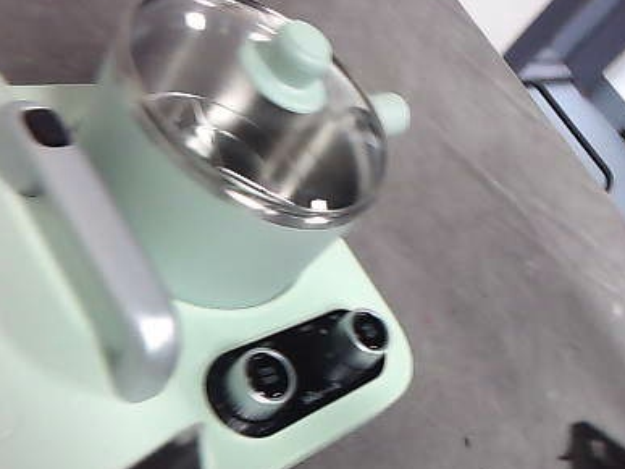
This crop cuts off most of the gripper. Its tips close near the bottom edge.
Along the tool's pointing axis, how far past the tip is the lid?
A. 27.3 centimeters
B. 44.0 centimeters
A.
I need to line up with the lid. How far sideways?
A. 7.3 centimeters left
B. 7.3 centimeters right
A.
What up/down adjustment of the end effector, in its own frame, centers it on the lid?
A. 2.8 centimeters up
B. 2.8 centimeters down
A.
